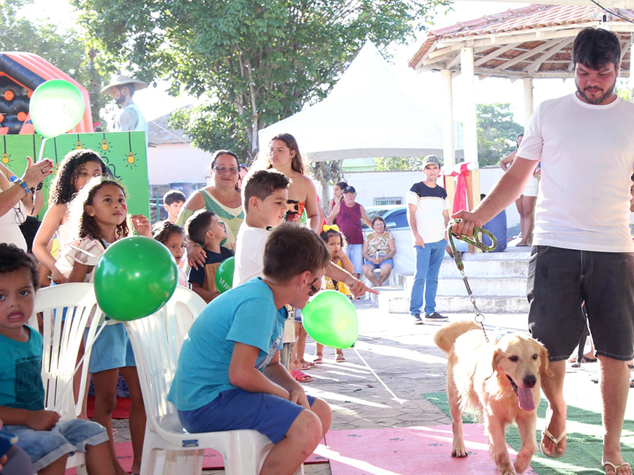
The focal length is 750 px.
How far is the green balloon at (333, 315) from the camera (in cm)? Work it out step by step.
Edge pixels: (331, 290), (331, 347)
True size ≈ 29.2 cm
Apparent size = 347 − 290 = 57 px
Distance = focal length × true size / apparent size = 750 × 29.2 / 57 = 384.2 cm
